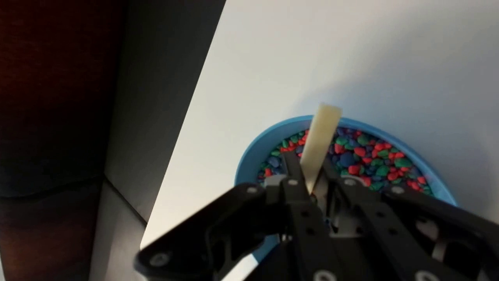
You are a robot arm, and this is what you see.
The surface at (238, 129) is zero centimetres above the table.
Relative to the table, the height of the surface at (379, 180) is three centimetres.
